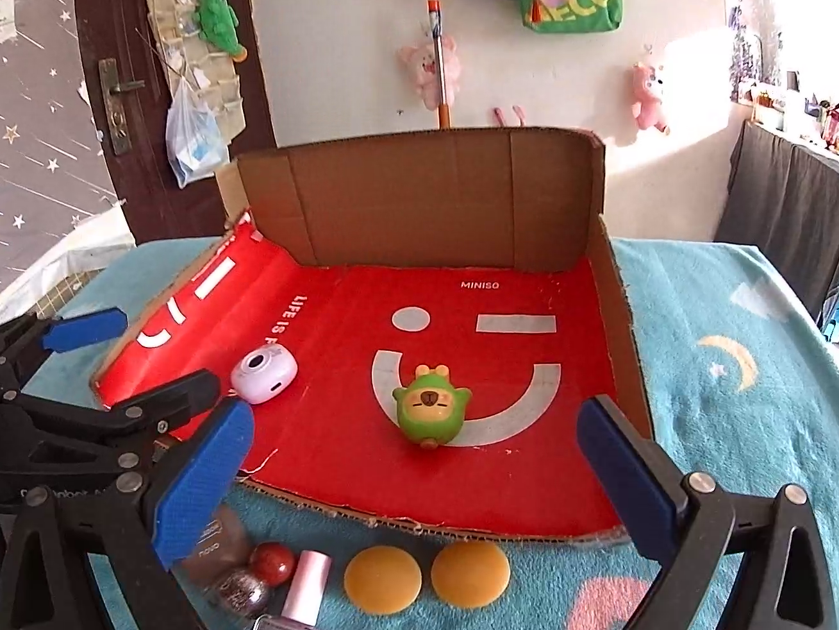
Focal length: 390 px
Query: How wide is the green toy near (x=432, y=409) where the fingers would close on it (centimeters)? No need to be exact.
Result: 4cm.
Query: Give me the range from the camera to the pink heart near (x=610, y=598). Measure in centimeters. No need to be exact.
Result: 13cm.
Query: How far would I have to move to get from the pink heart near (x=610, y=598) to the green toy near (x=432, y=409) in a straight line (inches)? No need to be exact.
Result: 6in.
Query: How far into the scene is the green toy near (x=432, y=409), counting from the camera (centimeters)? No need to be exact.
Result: 22cm.
